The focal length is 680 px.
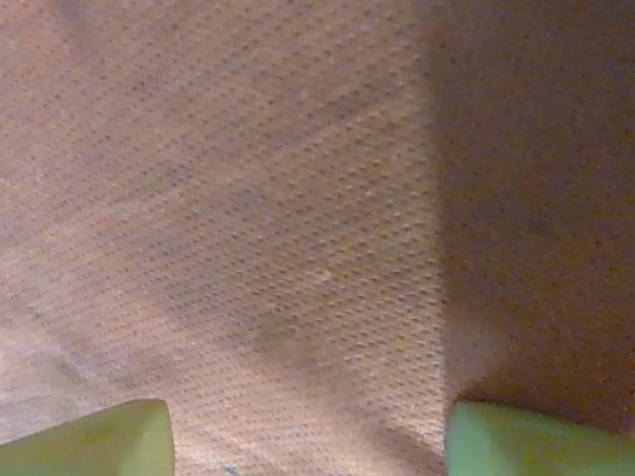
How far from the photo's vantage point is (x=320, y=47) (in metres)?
0.073

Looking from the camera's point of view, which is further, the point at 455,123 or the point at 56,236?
the point at 56,236

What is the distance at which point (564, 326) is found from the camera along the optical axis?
77mm

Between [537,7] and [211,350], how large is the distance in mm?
69

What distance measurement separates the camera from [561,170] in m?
0.069

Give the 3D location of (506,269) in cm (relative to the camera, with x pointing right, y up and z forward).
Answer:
(2.1, -0.3, 7.7)

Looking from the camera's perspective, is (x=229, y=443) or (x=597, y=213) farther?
(x=229, y=443)

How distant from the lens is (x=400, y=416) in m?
0.096

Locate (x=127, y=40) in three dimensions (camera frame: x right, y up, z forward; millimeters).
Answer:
(-24, 25, 84)

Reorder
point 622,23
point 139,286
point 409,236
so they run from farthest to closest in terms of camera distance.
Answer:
point 139,286 > point 409,236 > point 622,23

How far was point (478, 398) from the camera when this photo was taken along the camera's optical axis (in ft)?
0.295

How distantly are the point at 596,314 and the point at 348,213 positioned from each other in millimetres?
30

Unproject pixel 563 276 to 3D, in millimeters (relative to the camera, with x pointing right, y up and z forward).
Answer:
(27, -4, 74)

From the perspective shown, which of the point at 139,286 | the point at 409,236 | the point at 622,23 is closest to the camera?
the point at 622,23

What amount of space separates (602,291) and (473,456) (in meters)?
0.028

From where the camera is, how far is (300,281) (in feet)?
0.300

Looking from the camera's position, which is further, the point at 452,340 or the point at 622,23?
the point at 452,340

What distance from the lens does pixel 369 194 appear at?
80mm

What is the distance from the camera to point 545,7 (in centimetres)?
6.1

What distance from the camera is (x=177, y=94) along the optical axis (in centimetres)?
8.5

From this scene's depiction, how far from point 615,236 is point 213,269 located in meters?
0.053

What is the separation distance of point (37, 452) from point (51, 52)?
51 mm

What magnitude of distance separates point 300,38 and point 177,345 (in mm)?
57
